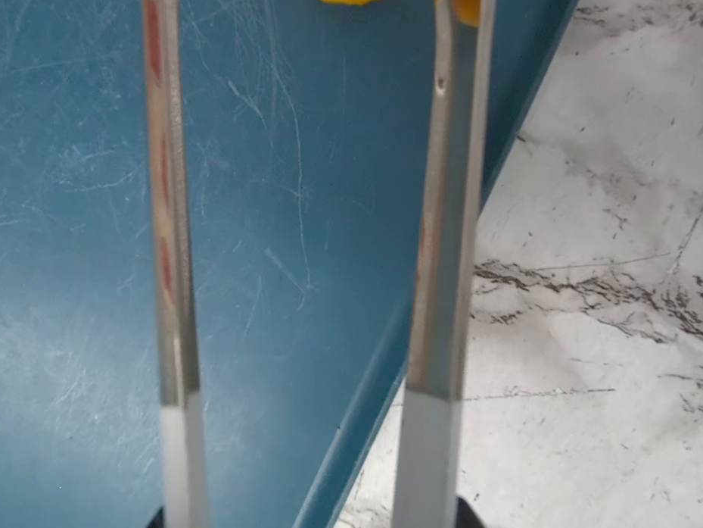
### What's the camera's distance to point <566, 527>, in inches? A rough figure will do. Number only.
9

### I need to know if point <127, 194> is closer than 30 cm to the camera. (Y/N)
Y.

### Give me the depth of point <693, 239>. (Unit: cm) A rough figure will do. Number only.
21

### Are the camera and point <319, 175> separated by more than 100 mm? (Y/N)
Y.

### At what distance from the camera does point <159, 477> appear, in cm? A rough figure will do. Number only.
19

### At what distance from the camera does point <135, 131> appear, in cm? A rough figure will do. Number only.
17

